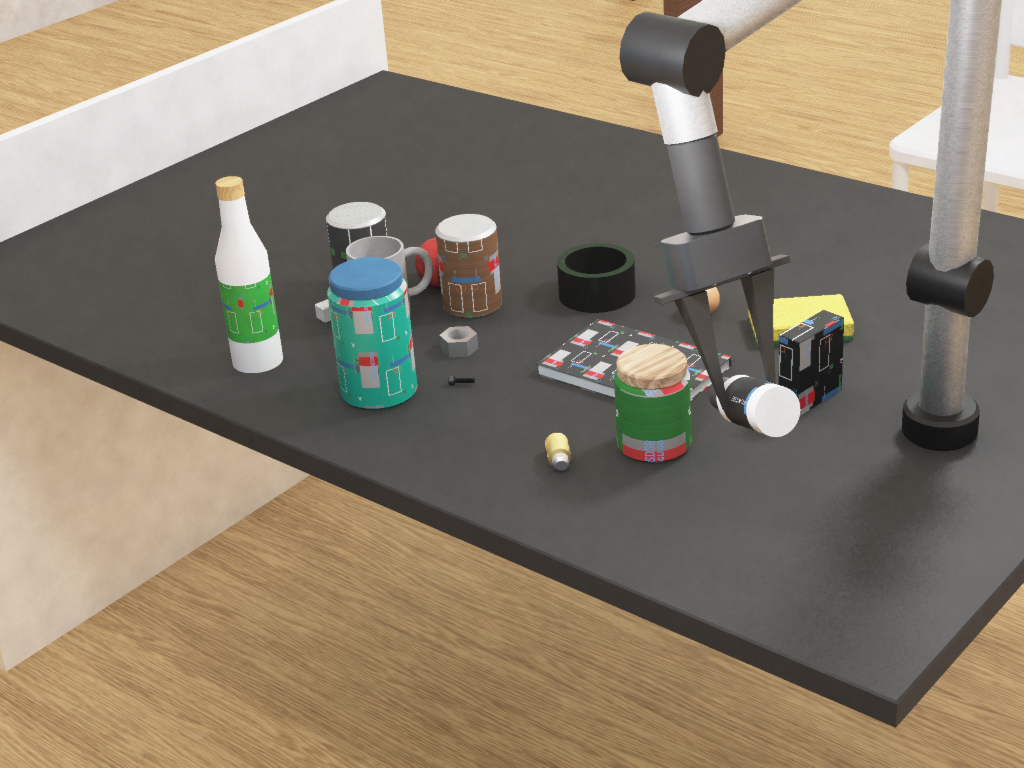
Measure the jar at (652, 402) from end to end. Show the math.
Physical span ≈ 12.3 cm
Endpoints: (652, 344), (652, 462)
Span in the image = 462 − 344 = 118 px
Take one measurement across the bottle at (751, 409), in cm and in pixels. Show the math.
Physical span ≈ 4.2 cm
Endpoints: (745, 427), (761, 380)
Span in the image = √((761 − 745)² + (427 − 380)²) = 50 px
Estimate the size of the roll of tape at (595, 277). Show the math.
Physical span ≈ 9.2 cm
Endpoints: (558, 279), (634, 276)
Span in the image = √((634 − 558)² + (279 − 276)²) = 76 px
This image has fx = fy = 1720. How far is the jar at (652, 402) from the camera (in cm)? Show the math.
Distance from the camera = focal length × physical span / span in the image = 1720 × 12.3 / 118 = 179.3 cm
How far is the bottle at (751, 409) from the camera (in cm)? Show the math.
Distance from the camera = focal length × physical span / span in the image = 1720 × 4.2 / 50 = 144.5 cm
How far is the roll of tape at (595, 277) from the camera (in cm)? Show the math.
Distance from the camera = focal length × physical span / span in the image = 1720 × 9.2 / 76 = 208.2 cm
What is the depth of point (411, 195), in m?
2.438
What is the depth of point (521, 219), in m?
2.344
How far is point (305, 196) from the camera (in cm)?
246.0
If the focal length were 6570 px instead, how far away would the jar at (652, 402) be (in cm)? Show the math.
Distance from the camera = focal length × physical span / span in the image = 6570 × 12.3 / 118 = 684.8 cm
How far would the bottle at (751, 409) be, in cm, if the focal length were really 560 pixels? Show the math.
Distance from the camera = focal length × physical span / span in the image = 560 × 4.2 / 50 = 47.0 cm
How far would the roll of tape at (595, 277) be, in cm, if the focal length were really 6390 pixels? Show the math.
Distance from the camera = focal length × physical span / span in the image = 6390 × 9.2 / 76 = 773.5 cm
